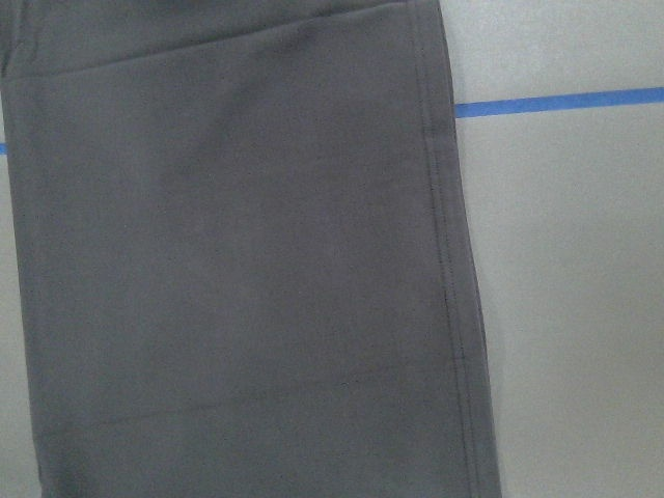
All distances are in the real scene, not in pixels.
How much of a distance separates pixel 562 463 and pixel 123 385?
1.049 feet

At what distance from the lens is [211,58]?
14.42 inches

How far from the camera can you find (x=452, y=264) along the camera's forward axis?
0.333m

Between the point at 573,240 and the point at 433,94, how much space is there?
137 mm

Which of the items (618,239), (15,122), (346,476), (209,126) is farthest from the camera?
(15,122)

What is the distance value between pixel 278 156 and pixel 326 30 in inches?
3.86

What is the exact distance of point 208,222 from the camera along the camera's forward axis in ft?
1.188

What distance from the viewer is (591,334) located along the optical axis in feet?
1.044

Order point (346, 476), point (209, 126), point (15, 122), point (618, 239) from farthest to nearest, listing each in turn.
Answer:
1. point (15, 122)
2. point (209, 126)
3. point (346, 476)
4. point (618, 239)

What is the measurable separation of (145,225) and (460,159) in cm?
24.0

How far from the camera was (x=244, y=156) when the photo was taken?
1.178ft

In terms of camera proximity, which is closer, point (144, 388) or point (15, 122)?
point (144, 388)

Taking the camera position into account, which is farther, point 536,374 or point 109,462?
point 109,462

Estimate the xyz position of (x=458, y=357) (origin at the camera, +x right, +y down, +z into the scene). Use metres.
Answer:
(0.086, 0.076, 0.330)

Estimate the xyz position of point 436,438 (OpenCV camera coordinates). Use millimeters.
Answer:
(71, 132, 330)

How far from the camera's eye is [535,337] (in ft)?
1.063

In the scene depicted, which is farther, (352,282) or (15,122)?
(15,122)

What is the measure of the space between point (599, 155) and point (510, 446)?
0.205m

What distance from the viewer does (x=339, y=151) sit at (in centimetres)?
34.8

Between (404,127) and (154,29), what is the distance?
21.1 cm

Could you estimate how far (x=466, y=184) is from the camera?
0.334 meters

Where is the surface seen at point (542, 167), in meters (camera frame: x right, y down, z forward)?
(0.142, -0.054, 0.326)

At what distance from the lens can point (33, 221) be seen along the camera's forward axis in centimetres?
38.5
